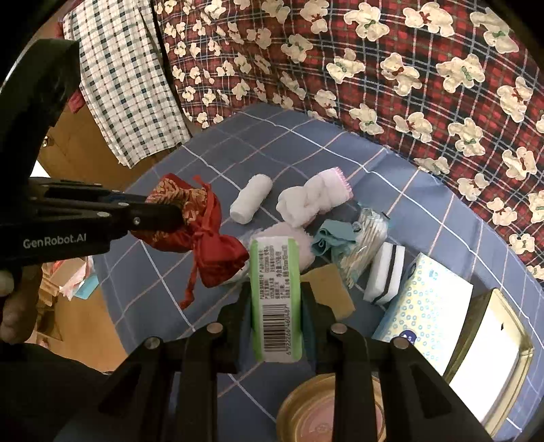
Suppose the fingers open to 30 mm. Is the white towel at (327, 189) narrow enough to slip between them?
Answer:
no
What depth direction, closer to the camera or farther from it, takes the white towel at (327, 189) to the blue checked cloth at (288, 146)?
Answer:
farther
